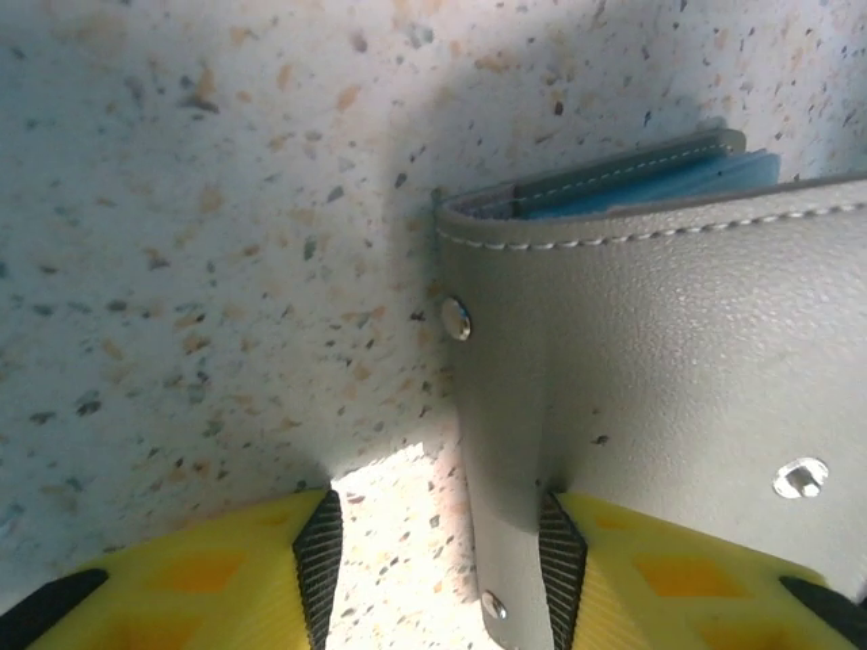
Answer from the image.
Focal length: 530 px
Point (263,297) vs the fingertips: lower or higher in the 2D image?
higher
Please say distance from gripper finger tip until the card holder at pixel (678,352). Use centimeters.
~4.9 centimeters
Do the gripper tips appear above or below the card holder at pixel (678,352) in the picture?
below
